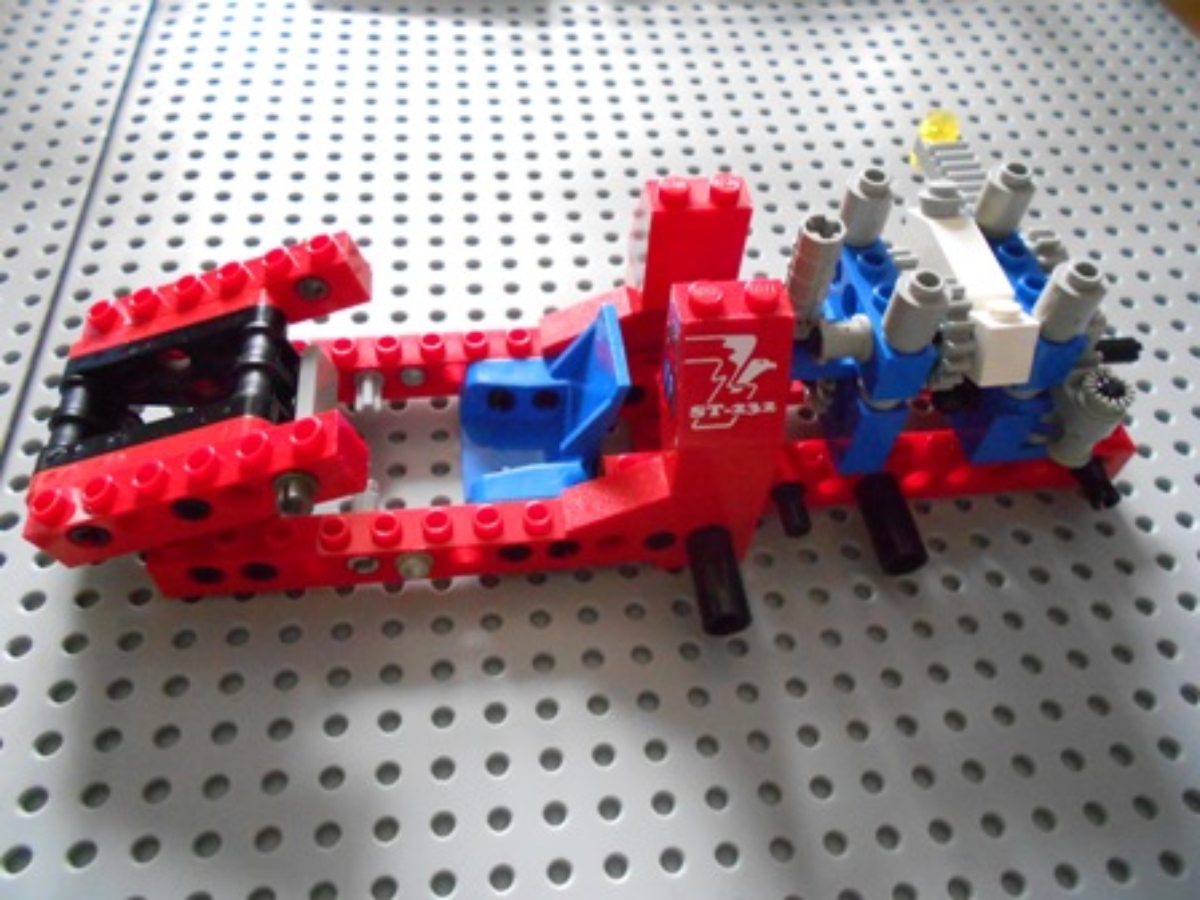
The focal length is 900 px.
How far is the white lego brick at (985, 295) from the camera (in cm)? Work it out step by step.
Edges: (916, 206), (996, 386)
Physical size ≈ 3.2 cm
Apparent size = √((996 - 916)² + (386 - 206)²) = 197 px
Depth = focal length · physical size / apparent size = 900 · 3.2 / 197 = 14.6 cm
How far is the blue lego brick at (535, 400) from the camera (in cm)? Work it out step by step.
Edges: (611, 305), (467, 501)
Physical size ≈ 4.2 cm
Apparent size = √((611 - 467)² + (501 - 305)²) = 243 px
Depth = focal length · physical size / apparent size = 900 · 4.2 / 243 = 15.6 cm
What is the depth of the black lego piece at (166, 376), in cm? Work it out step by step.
Edges: (51, 415), (298, 364)
Physical size ≈ 4.1 cm
Apparent size = √((298 - 51)² + (415 - 364)²) = 252 px
Depth = focal length · physical size / apparent size = 900 · 4.1 / 252 = 14.6 cm
